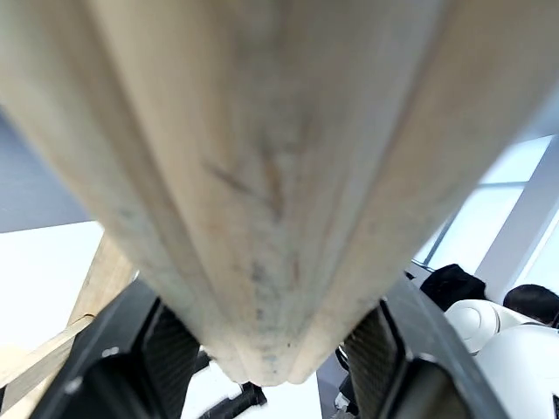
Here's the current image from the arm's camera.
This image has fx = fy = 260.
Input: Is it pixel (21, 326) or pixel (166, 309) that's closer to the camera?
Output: pixel (166, 309)
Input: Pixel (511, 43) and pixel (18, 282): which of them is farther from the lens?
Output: pixel (18, 282)
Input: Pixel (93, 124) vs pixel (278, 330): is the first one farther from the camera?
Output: no
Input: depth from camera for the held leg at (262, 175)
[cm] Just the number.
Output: 3.8
